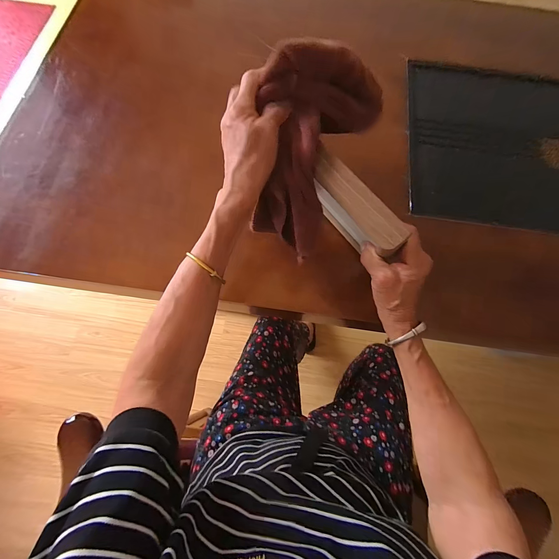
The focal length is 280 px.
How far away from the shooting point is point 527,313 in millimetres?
447

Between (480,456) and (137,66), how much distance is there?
2.659 ft

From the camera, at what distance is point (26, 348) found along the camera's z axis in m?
1.001

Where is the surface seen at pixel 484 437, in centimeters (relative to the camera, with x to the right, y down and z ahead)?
(116.6, 90.0, 157.8)

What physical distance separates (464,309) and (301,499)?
483mm

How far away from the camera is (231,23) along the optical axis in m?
0.612

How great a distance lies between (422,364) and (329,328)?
0.731 meters

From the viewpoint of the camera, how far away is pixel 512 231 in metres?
0.464

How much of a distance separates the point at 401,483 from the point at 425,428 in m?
0.216

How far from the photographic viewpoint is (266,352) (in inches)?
22.58

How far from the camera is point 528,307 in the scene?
44.5cm

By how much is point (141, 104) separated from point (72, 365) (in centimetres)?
98.6

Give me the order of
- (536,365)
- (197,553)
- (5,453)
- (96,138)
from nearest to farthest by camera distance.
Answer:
(197,553)
(96,138)
(5,453)
(536,365)

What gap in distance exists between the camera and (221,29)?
1.999ft

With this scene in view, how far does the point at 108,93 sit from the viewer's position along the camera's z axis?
0.515 meters

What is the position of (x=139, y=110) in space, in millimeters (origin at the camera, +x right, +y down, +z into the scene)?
(-258, -311, 513)

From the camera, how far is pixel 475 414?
1629 mm

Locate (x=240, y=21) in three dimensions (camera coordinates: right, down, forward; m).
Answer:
(-0.086, -0.571, 0.614)

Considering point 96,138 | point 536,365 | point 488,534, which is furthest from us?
point 536,365

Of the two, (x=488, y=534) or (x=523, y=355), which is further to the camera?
(x=523, y=355)

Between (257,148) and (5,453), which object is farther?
(5,453)

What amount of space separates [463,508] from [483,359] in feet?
5.395

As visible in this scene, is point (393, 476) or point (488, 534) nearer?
point (488, 534)
